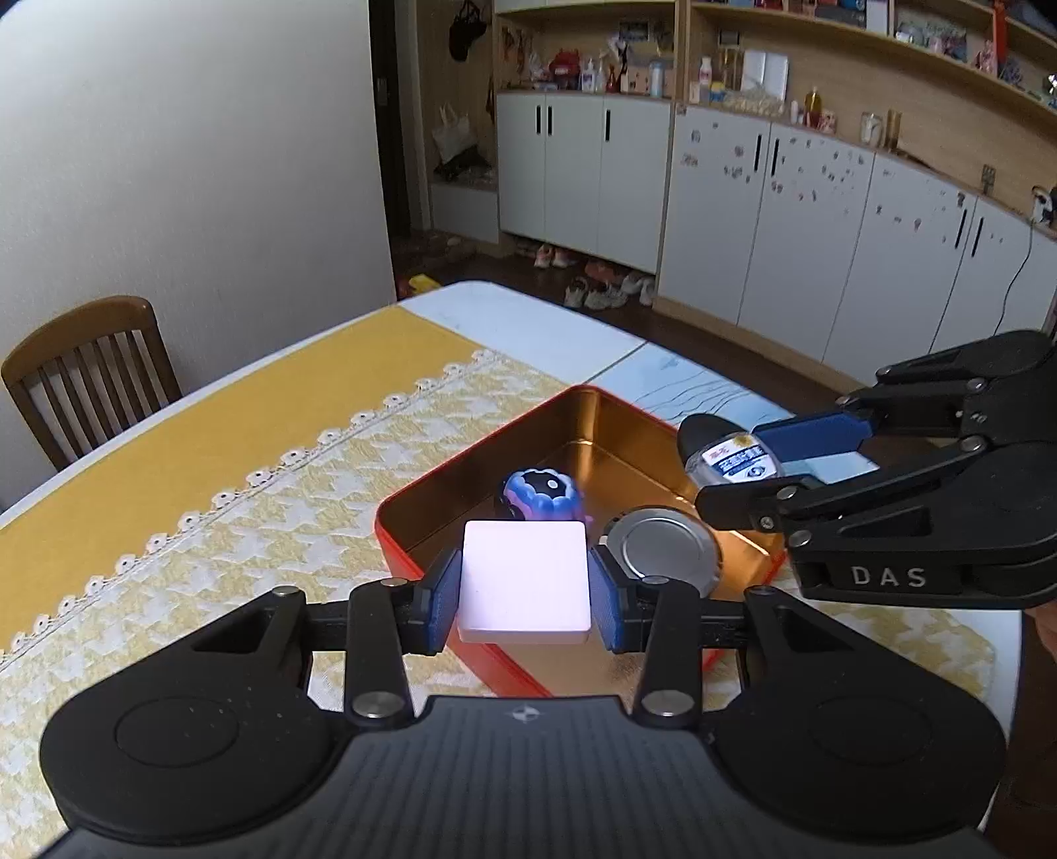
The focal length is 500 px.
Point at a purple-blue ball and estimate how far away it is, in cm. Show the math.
Position in the image: (539, 496)
Endpoints: (502, 494), (579, 495)
Span in the image = √((579 − 502)² + (495 − 494)²) = 77 px
True span ≈ 4.5 cm
Depth = focal length × true span / span in the image = 500 × 4.5 / 77 = 29.2 cm
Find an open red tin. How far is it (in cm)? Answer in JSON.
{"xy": [463, 483], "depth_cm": 31.2}
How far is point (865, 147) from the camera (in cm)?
118.0
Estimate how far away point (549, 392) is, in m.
0.45
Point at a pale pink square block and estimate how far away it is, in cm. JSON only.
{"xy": [526, 582], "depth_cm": 14.6}
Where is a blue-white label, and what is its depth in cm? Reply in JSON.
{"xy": [734, 456], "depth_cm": 18.4}
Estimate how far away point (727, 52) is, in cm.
150.1
